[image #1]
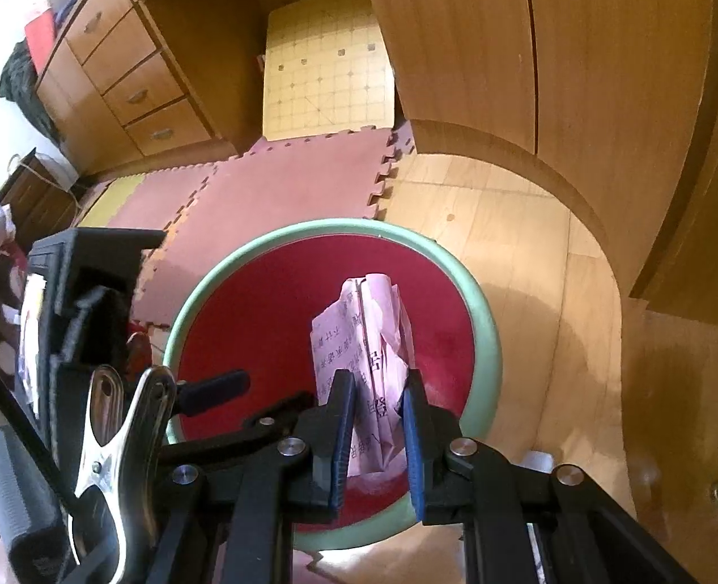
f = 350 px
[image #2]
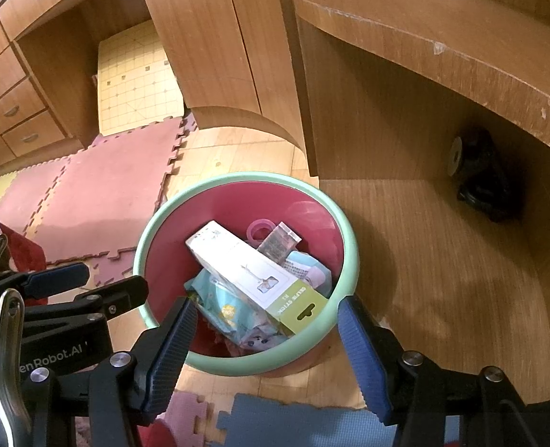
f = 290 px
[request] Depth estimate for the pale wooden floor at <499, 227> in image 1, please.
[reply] About 52.3 centimeters.
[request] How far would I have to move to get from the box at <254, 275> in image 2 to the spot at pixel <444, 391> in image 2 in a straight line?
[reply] About 31.3 centimeters.
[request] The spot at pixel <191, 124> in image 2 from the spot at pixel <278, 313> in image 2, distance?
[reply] About 82.4 centimeters.
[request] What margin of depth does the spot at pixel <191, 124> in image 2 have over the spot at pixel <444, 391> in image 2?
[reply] About 88.9 centimeters.
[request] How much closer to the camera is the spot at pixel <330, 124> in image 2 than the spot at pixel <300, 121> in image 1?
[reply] 44.1 centimeters.
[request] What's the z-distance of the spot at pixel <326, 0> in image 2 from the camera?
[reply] About 17.1 centimeters.
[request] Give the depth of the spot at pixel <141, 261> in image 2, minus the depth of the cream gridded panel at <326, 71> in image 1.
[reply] -43.0 centimeters.
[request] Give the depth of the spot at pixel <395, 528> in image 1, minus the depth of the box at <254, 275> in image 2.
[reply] -22.7 centimeters.
